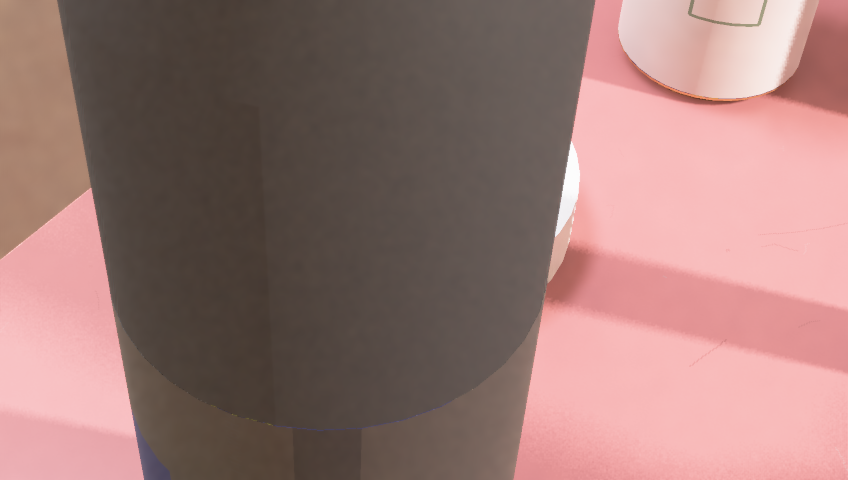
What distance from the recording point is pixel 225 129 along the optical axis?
201 mm

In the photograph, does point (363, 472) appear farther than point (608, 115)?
No

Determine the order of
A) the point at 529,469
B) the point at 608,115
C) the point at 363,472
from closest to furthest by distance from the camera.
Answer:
the point at 363,472 → the point at 529,469 → the point at 608,115

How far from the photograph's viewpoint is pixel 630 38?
1.820ft

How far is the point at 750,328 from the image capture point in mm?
475

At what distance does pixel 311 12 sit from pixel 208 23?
0.58 inches

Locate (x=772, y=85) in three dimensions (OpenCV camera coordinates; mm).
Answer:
(136, -60, 548)

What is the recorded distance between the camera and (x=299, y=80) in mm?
195

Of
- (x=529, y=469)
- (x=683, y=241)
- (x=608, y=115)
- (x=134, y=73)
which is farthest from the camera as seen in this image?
(x=608, y=115)

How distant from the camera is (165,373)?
10.18 inches

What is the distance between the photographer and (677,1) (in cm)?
52.1

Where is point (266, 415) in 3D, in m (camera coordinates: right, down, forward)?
(-0.028, 0.031, 0.252)

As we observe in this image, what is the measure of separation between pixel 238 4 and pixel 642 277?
12.45 inches

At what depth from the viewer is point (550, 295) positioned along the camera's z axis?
481 mm

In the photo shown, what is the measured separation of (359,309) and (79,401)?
238mm

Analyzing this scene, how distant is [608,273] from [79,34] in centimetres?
30.5

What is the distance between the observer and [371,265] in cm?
22.2

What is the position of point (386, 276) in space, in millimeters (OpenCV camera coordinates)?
(-6, 6, 225)

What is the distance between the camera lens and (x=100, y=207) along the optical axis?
24.4cm

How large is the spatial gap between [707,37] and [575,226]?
9.0cm

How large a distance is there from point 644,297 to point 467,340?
0.244 m
